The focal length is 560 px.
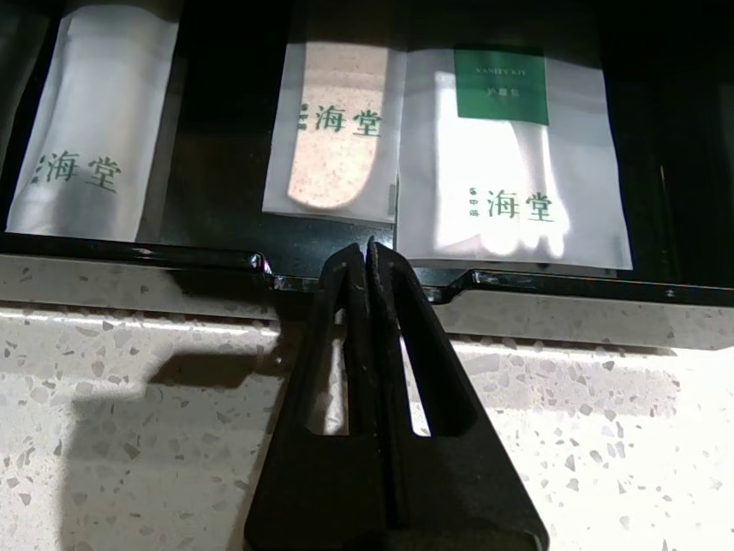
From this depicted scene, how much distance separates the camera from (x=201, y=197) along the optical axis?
16.5 cm

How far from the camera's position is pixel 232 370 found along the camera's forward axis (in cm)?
16.0

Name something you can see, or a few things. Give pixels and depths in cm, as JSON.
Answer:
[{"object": "drawer", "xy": [627, 307], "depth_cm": 12.9}, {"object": "green label", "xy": [502, 87], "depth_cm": 17.7}]

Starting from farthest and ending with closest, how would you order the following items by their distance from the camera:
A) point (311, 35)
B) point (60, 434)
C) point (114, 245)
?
point (311, 35) → point (60, 434) → point (114, 245)

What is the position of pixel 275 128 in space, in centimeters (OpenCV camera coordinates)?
(-2.8, -4.5, 17.0)

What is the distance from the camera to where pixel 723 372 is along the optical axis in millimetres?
181

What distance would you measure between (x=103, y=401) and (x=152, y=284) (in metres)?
0.05

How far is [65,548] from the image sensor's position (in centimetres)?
13.9

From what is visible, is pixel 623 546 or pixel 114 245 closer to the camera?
pixel 114 245

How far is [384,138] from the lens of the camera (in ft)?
0.56

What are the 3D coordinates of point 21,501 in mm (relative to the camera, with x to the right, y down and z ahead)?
(-94, 61, 141)

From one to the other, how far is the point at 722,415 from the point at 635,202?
0.07 meters

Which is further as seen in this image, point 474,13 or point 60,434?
point 474,13

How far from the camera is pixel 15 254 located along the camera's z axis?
108mm

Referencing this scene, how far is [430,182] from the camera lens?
0.17 m

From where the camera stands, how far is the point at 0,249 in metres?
0.11

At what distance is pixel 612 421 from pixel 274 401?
3.96 inches

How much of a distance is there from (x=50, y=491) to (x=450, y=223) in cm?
13.3
